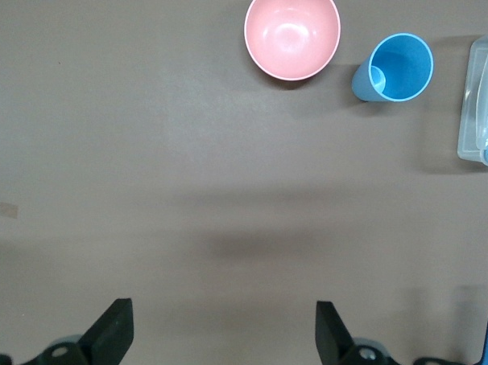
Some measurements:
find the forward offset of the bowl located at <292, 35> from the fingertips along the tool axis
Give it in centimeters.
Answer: About 33.9 centimeters along the axis.
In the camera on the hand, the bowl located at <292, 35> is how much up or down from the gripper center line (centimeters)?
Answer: About 26.3 centimeters up.
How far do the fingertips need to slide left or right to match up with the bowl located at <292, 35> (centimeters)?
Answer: 8.2 centimeters to the right to line up with the bowl located at <292, 35>.
